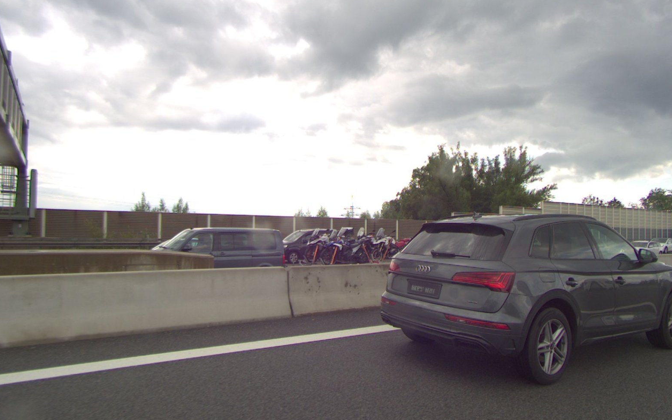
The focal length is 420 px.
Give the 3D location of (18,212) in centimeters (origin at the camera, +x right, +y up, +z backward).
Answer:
(-2015, -12, -2573)

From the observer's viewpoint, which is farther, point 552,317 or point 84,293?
point 84,293

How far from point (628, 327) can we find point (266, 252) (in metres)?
10.1

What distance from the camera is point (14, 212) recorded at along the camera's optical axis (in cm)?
2545

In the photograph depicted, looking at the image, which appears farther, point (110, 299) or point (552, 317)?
point (110, 299)

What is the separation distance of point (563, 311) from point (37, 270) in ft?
23.4

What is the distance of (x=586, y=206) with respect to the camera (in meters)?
64.5

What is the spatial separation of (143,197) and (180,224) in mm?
18334

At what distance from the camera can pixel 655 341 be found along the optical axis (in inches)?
239

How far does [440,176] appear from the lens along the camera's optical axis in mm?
71441

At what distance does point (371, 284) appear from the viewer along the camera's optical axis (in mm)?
3111

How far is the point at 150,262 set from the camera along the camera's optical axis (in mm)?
7153

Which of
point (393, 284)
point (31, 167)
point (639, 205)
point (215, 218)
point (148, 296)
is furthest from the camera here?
point (639, 205)

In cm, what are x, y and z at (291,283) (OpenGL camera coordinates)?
(-31, -49, -292)

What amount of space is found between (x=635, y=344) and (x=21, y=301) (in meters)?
7.91

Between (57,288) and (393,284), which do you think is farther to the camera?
(57,288)

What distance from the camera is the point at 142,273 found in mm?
5725

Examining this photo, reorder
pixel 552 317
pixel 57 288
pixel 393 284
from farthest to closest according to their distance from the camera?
pixel 57 288 → pixel 552 317 → pixel 393 284

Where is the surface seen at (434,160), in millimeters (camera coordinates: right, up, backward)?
(16059, 7684, -71066)

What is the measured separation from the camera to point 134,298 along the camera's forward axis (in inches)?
223

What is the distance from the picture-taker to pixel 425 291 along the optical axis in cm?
330

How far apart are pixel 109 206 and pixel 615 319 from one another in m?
33.6

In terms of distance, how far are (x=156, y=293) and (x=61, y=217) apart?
29868mm
